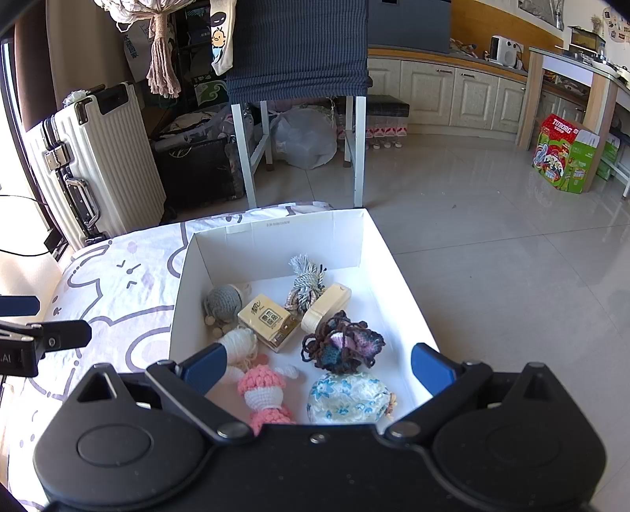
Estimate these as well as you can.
the white suitcase at pixel (95, 166) z-depth - 0.487 meters
z offset the spot at pixel (415, 60) from the spot at pixel (302, 276) - 0.737 meters
depth to the spot at pixel (552, 299) - 0.630 meters
measured depth of the spot at pixel (388, 356) - 0.375 meters
the spot at pixel (114, 303) distance from lens - 0.454 meters
depth reading for the spot at pixel (234, 201) - 0.986 meters
